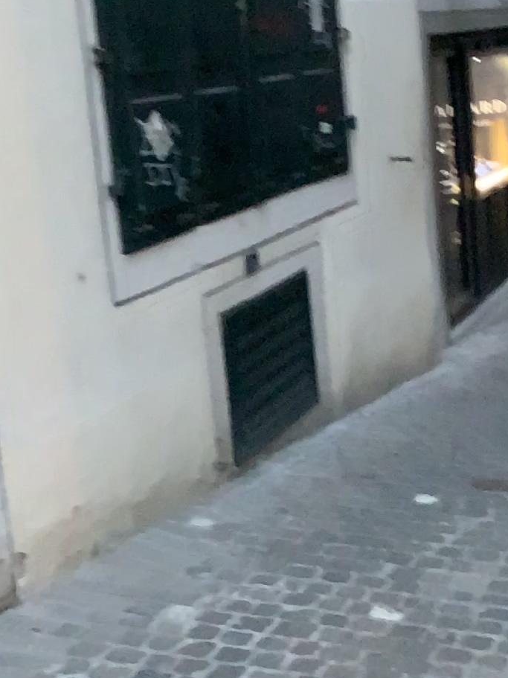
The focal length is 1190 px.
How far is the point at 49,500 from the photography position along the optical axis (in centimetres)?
368

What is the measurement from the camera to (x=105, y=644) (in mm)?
3192

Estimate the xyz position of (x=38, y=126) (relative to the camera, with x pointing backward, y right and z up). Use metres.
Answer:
(-3.56, -0.65, 0.64)

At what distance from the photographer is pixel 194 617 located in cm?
336

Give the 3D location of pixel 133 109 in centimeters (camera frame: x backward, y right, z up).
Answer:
(-405, -41, 79)

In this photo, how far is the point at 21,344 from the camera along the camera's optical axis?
3524 mm

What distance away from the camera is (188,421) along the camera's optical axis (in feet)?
14.7

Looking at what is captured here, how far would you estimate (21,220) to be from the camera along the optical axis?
3.51 m

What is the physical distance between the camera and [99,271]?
12.8 feet

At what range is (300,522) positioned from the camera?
4171mm

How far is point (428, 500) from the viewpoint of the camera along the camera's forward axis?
437cm
